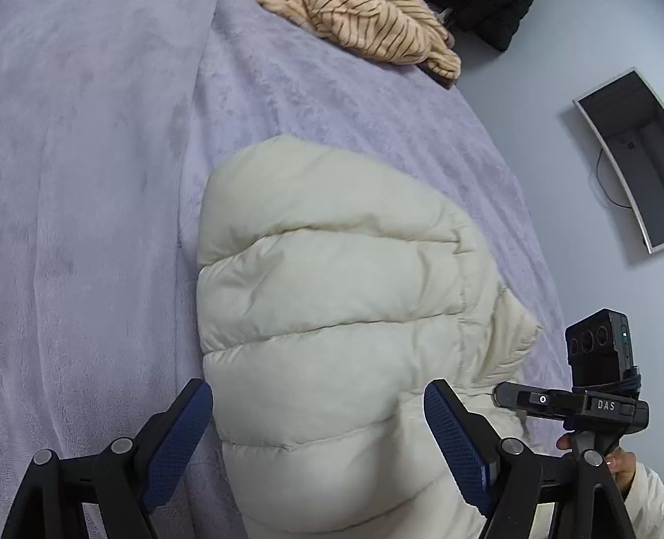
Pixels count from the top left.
nearer item, the spot at pixel [85, 302] vs the spot at pixel [188, 413] = spot at pixel [188, 413]
the spot at pixel [92, 180] depth (cm) = 15.6
camera-to-spot at pixel [143, 277] distance (cm) = 16.3
measured depth of the spot at pixel [147, 216] (cm) = 17.7
farther from camera (the spot at pixel [493, 216] vs the spot at pixel [116, 208]) = spot at pixel [493, 216]
the spot at pixel [116, 208] / the spot at pixel [493, 216] distance (cm) = 55.3
